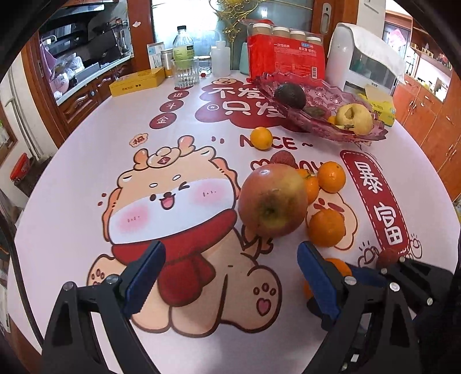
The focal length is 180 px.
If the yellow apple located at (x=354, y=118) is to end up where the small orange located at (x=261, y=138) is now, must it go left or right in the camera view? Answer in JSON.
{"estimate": "left"}
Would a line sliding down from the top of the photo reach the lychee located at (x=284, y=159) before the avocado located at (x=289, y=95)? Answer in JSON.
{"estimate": "no"}
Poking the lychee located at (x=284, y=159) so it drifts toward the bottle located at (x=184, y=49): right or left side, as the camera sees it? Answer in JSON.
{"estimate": "right"}
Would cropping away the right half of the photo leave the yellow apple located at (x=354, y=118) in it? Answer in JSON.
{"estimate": "no"}
